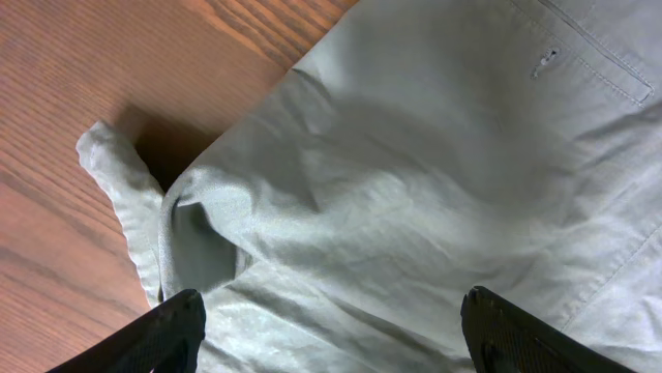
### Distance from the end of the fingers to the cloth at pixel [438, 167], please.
17.4 cm

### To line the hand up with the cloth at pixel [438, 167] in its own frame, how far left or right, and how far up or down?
right by 7.6 cm and down by 2.3 cm

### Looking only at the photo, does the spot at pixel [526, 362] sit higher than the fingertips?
no

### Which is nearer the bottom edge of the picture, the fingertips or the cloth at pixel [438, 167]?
the fingertips

